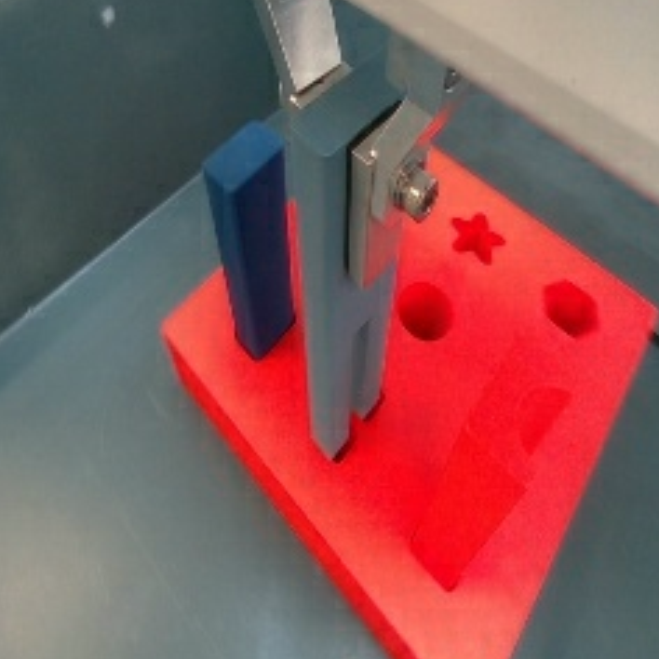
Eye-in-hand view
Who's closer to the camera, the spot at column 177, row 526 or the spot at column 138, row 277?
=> The spot at column 177, row 526
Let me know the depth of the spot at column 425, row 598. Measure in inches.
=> 8.1 inches
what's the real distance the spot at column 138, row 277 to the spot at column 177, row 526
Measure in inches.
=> 6.3 inches
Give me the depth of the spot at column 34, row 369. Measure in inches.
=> 12.3 inches
